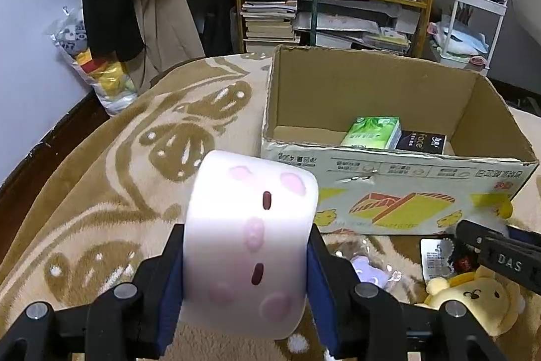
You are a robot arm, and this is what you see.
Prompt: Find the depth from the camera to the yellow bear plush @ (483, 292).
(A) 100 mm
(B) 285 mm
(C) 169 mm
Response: (C)

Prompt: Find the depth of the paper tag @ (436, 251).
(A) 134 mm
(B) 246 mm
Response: (B)

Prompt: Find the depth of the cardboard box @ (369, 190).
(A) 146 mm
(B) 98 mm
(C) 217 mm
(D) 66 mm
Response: (C)

